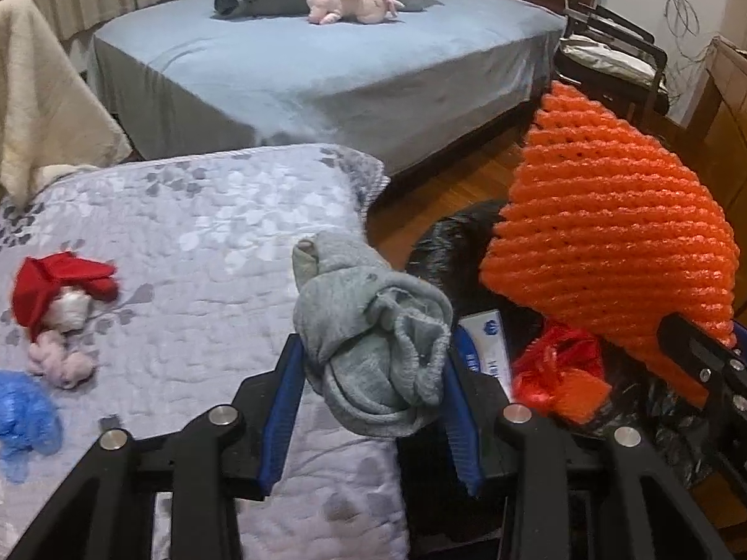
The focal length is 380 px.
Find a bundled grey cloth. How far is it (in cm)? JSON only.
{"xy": [369, 343], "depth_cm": 10.5}
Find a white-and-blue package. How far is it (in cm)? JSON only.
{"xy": [484, 343], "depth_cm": 40.3}
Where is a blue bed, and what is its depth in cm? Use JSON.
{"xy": [320, 71], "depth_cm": 74.8}
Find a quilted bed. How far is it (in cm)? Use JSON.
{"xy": [171, 219], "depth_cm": 37.9}
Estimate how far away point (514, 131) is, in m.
1.537
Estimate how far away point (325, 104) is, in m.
0.722
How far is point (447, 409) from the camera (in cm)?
9.1
